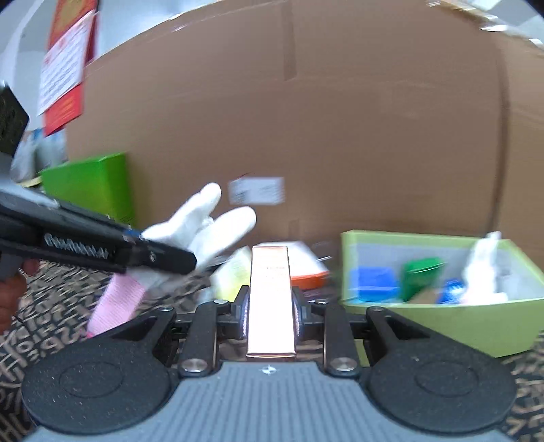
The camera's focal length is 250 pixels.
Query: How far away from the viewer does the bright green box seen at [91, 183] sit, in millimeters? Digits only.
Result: 418
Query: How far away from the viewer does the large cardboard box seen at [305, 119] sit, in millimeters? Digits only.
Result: 336
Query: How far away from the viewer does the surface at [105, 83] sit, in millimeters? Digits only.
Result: 419
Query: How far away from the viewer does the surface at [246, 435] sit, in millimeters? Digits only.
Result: 34
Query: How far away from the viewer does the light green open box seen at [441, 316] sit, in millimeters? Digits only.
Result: 183
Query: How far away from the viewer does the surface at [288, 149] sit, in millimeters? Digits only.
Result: 360
